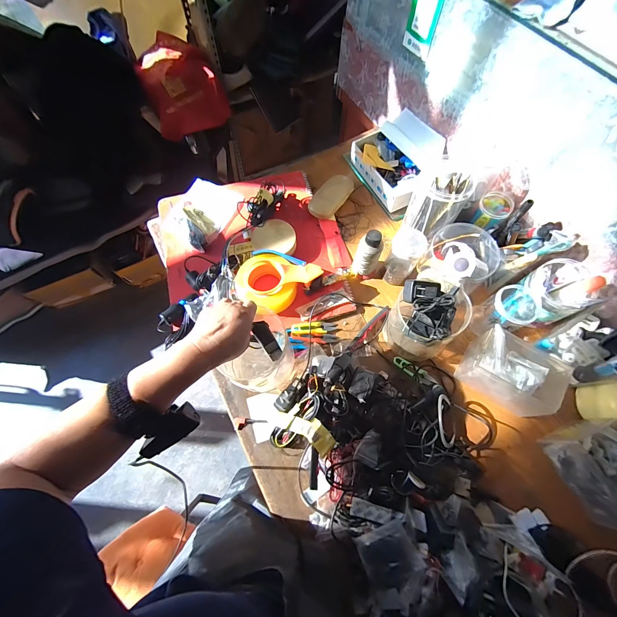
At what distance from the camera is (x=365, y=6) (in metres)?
0.72

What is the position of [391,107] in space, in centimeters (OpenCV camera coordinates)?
(22.0, -53.0, 77.6)

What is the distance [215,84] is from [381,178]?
2.982 feet

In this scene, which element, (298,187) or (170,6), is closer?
(298,187)

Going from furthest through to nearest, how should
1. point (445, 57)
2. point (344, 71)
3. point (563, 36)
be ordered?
1. point (344, 71)
2. point (445, 57)
3. point (563, 36)

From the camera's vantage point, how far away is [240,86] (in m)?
1.27

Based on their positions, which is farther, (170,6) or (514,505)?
(170,6)

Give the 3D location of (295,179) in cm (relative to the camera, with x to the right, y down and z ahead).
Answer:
(-3.3, -33.1, 75.7)

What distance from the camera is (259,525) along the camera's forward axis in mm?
441

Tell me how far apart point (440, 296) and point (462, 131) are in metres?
0.40

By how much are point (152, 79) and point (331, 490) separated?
1.43m

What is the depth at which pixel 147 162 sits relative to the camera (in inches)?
47.17

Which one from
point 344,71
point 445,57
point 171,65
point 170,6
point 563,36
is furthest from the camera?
point 170,6

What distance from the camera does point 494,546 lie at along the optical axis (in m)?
0.46

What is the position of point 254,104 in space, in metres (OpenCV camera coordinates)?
(-0.259, -0.978, 1.411)

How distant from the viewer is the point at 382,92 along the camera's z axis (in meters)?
0.78

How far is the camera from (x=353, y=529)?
46.1 centimetres

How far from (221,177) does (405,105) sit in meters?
0.98

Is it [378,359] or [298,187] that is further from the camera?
[298,187]

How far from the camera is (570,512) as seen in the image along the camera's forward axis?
19.04 inches

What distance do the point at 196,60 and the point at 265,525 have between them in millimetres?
1432

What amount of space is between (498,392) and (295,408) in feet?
1.21

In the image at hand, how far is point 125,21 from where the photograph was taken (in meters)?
1.10
